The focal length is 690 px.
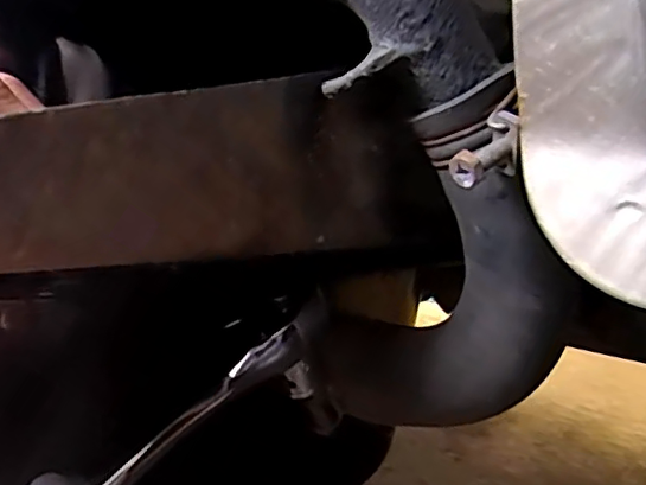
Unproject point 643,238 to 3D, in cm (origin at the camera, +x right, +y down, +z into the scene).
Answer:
(7.3, -0.1, 15.8)

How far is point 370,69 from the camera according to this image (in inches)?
7.78

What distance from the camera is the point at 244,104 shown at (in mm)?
184

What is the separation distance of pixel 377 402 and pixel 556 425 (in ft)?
4.478

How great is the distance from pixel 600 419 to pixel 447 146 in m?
1.567

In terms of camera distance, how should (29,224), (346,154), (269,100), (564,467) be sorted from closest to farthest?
1. (29,224)
2. (269,100)
3. (346,154)
4. (564,467)

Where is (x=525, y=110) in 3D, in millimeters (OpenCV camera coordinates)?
(50, -32, 169)

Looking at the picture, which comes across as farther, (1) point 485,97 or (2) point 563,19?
(1) point 485,97

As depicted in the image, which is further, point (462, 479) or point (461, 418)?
point (462, 479)

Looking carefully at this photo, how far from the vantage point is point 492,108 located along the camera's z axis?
0.191m

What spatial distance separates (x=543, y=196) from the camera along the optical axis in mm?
169

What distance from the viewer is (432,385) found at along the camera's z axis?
258 mm

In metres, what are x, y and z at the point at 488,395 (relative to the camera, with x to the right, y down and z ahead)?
(0.060, 0.056, 0.250)

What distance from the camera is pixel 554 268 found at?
8.12 inches

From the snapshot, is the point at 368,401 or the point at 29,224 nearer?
the point at 29,224

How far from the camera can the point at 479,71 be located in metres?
0.193

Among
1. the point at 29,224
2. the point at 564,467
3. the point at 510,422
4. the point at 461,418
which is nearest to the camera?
the point at 29,224

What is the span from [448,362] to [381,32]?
11.8cm

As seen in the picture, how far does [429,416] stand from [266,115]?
141 millimetres

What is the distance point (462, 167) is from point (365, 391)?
0.123 metres

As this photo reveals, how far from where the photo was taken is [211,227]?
0.179m

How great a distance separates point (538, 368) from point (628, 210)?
88 mm

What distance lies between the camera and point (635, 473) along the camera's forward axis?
1270 mm
